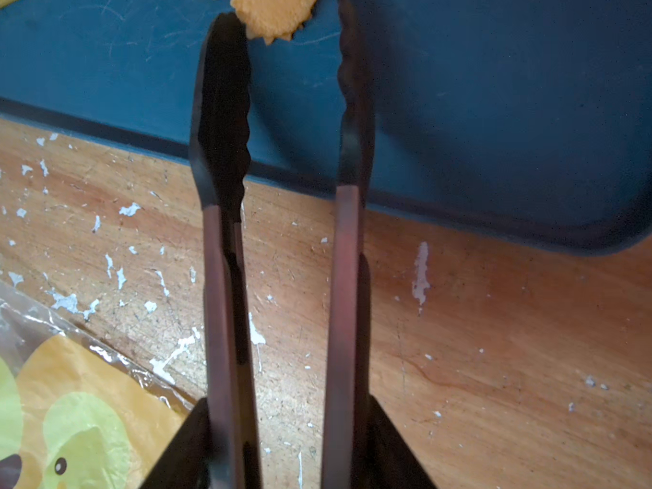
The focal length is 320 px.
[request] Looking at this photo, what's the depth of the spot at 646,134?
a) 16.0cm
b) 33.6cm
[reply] a
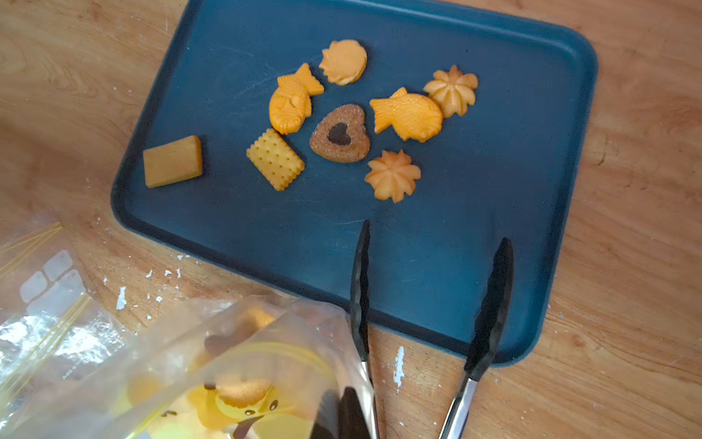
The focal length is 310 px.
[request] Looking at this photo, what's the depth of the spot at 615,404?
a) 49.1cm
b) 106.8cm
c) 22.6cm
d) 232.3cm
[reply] c
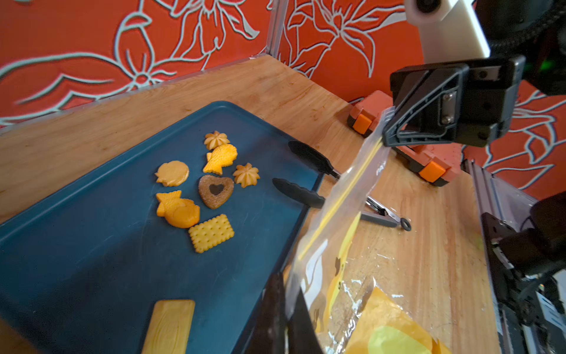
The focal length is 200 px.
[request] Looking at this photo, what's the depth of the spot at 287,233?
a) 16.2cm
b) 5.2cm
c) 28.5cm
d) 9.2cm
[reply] c
